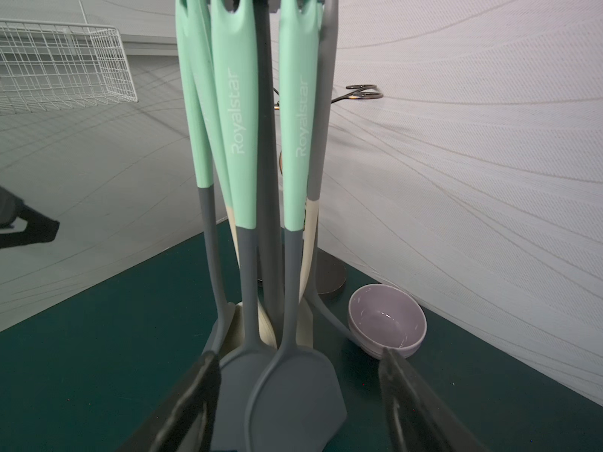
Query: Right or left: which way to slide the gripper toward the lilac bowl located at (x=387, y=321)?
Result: Right.
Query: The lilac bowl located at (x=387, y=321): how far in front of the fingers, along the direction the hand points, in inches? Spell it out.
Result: Ten inches.
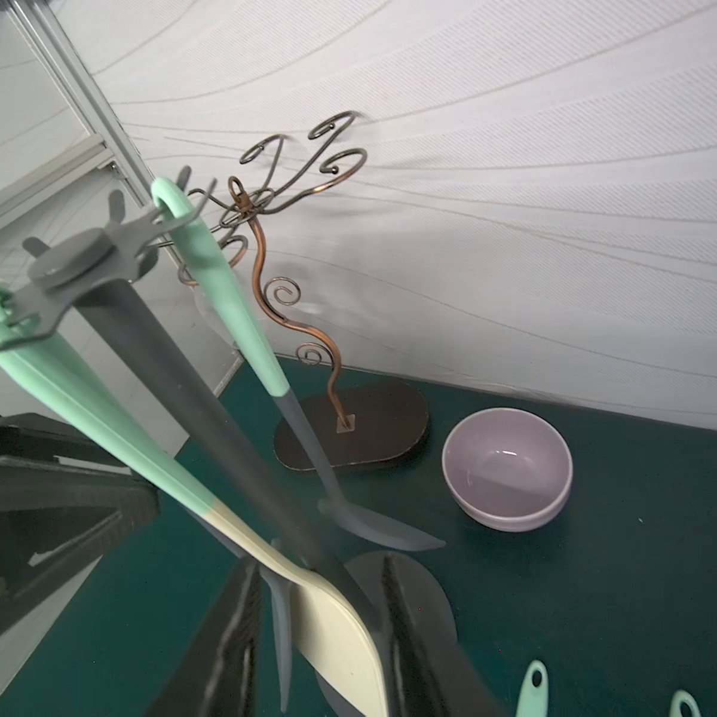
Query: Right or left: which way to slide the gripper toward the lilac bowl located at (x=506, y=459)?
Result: Right.
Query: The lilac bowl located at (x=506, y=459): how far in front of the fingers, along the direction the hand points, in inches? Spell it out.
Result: Eleven inches.
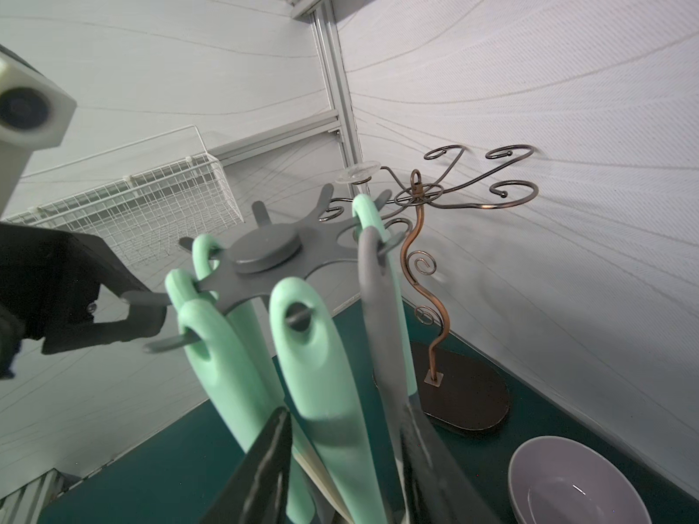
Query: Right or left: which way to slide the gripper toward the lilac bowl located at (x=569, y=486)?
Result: Right.
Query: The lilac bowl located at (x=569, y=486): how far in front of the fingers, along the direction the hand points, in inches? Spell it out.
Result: Five inches.
